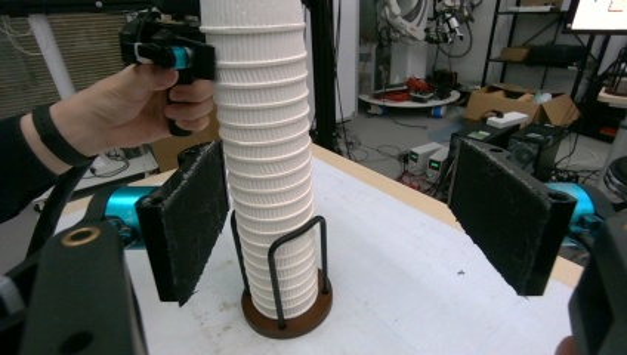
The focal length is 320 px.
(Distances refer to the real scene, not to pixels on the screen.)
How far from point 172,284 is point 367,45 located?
11.057 feet

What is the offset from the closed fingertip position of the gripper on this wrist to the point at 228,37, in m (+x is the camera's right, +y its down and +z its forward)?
(-0.067, -0.101, 0.105)

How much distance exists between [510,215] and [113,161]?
249.6 centimetres

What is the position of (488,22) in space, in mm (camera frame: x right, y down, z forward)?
(1632, -1435, 2971)

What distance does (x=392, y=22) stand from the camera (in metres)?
2.663

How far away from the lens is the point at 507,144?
1.627m

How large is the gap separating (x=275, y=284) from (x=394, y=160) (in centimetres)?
200.5

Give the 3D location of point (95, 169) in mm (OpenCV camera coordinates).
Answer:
(-1404, -49, 2055)

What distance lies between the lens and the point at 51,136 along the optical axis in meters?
0.291

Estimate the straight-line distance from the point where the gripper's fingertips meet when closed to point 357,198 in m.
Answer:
0.468

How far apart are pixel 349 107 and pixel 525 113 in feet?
4.267

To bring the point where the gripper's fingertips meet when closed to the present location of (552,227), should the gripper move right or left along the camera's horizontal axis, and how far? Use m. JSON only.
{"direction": "right", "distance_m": 0.043}

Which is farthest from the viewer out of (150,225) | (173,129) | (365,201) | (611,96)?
(611,96)

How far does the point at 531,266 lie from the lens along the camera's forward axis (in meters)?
0.074

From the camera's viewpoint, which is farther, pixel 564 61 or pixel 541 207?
pixel 564 61

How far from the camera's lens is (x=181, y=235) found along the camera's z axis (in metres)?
0.073

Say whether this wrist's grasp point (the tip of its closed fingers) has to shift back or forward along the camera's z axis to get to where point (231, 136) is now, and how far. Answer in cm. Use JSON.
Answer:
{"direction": "forward", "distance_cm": 14.4}

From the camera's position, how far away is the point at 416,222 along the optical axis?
1.656 ft

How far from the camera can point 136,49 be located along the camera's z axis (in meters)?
0.231

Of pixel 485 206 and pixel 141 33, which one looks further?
pixel 141 33

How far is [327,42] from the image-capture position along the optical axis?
56.30 inches

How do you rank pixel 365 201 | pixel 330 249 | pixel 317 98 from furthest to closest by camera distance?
pixel 317 98 > pixel 365 201 > pixel 330 249

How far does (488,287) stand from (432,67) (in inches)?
136.82

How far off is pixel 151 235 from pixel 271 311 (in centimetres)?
30.4

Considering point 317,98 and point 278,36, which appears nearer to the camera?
point 278,36

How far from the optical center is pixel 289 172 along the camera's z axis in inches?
10.55

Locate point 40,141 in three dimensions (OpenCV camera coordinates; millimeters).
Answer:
(-249, -33, 291)
